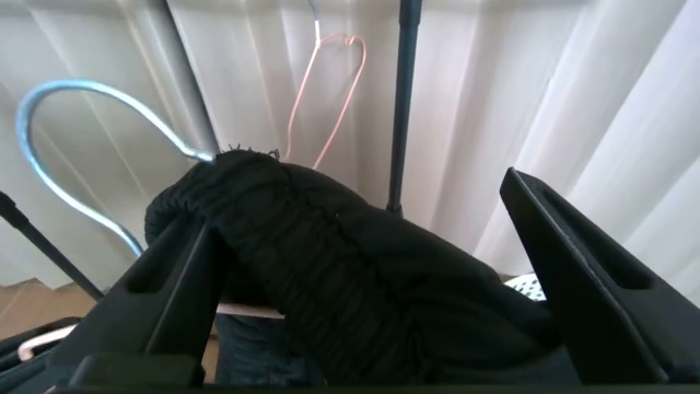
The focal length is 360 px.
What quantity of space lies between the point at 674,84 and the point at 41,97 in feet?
3.696

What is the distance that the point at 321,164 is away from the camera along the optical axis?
785mm

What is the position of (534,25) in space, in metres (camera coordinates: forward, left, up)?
(0.545, -0.289, 0.273)

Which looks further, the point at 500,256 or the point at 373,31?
the point at 500,256

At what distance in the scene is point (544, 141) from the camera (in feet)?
2.376

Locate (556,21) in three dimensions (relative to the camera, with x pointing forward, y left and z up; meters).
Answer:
(0.538, -0.320, 0.276)

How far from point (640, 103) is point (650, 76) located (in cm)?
5.1

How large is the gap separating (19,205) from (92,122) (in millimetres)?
329

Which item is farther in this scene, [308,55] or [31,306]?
[31,306]

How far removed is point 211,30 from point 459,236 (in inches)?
30.49

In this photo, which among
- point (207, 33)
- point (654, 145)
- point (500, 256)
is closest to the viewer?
point (207, 33)

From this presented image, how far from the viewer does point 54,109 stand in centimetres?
64.9

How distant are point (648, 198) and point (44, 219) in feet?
4.704

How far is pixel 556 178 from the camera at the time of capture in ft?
2.573

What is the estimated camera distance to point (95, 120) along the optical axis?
26.91 inches

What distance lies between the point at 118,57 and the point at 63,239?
62.4cm

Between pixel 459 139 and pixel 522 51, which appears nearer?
pixel 522 51

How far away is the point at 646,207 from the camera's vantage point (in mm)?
816

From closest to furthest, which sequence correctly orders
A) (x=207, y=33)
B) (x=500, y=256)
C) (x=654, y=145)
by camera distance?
(x=207, y=33), (x=654, y=145), (x=500, y=256)

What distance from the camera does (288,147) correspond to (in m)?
0.738

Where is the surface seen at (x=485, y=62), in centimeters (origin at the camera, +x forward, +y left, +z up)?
(59.5, -23.1, 23.2)

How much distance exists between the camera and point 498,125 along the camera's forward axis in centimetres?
69.6

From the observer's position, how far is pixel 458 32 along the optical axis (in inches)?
21.80
